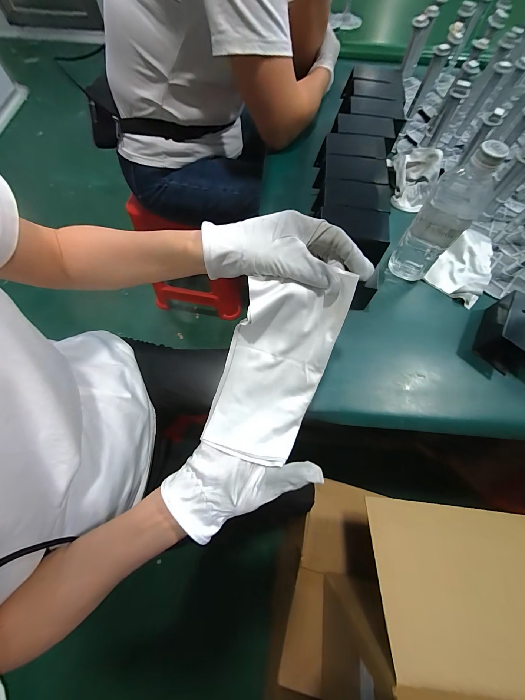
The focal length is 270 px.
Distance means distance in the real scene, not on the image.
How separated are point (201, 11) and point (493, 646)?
990mm

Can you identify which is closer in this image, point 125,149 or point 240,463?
point 240,463

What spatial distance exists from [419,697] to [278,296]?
2.484 feet

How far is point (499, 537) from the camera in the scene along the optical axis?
40.4 cm

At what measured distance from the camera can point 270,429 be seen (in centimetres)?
29.7

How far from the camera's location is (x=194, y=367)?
0.487m

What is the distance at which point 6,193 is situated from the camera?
0.824 ft

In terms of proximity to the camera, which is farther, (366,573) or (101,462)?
(366,573)

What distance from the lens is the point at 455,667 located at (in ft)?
1.031

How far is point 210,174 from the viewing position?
0.660 m

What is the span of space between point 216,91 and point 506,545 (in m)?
0.961

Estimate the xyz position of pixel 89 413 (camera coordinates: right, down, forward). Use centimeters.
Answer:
(-23.5, 8.7, 36.1)

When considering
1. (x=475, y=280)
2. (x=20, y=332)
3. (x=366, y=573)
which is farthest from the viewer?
(x=366, y=573)

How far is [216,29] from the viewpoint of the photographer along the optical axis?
42.4cm

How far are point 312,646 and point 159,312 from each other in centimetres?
121.8

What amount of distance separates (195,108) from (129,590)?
55.10 inches

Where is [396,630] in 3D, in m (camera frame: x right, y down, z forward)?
(0.165, 0.346, 0.328)

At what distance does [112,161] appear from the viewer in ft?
5.401

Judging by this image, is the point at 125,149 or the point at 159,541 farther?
the point at 125,149

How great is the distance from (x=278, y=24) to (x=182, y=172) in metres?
0.336

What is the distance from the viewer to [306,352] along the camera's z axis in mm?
290

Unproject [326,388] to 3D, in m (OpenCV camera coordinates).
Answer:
(0.093, 0.055, 0.385)

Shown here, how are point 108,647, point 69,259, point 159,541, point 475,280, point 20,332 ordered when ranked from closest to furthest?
point 20,332
point 159,541
point 69,259
point 475,280
point 108,647
